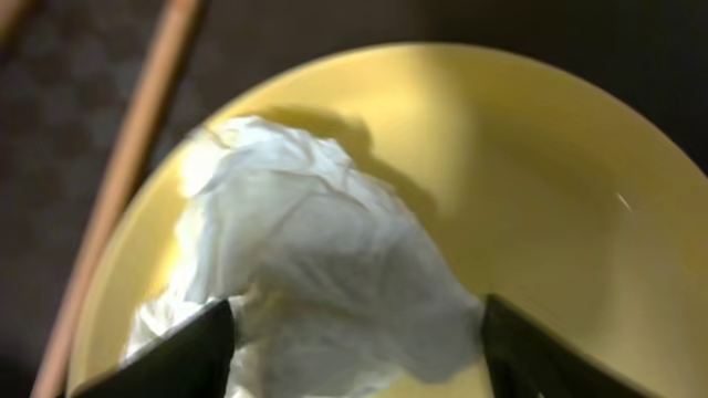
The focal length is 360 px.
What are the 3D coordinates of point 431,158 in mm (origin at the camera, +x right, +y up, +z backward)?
(26, 12, -114)

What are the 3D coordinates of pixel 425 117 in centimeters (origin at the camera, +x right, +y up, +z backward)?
(2.3, 2.5, -11.0)

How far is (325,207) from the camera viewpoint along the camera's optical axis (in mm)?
103

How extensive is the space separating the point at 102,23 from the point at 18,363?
0.371ft

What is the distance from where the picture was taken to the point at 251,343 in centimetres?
10.0

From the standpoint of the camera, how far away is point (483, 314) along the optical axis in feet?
0.320

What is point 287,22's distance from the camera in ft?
0.398

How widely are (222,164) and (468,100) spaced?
0.075 metres

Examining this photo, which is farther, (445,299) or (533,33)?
(533,33)

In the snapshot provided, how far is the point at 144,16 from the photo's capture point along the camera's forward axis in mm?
121

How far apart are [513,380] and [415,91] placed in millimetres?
80

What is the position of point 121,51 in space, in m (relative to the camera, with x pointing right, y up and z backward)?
(-0.077, 0.049, -0.120)

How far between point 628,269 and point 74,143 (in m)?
0.183

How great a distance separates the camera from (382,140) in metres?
0.113

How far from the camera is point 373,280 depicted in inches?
4.02

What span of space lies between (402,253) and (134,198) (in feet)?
0.287

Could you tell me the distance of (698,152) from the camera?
12.0 centimetres

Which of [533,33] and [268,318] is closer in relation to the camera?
[268,318]

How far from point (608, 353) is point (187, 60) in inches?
6.53

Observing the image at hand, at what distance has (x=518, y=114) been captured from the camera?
109 millimetres
